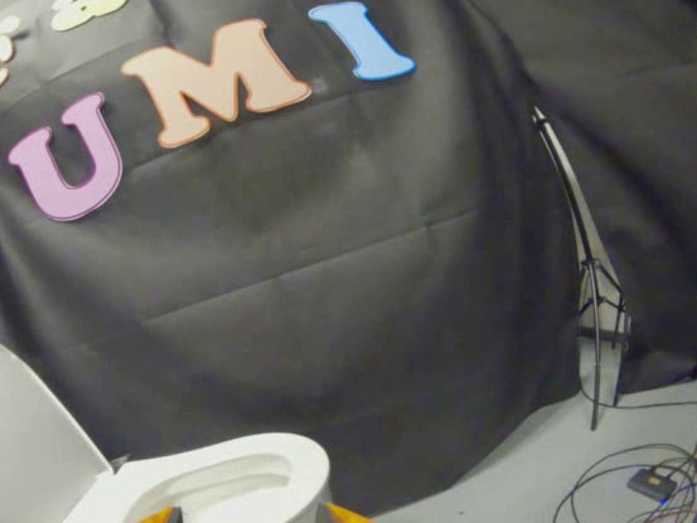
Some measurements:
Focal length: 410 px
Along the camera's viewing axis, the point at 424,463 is 81 centimeters out.
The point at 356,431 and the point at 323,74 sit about 90 centimeters from each other.
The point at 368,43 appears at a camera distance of 85 centimeters.
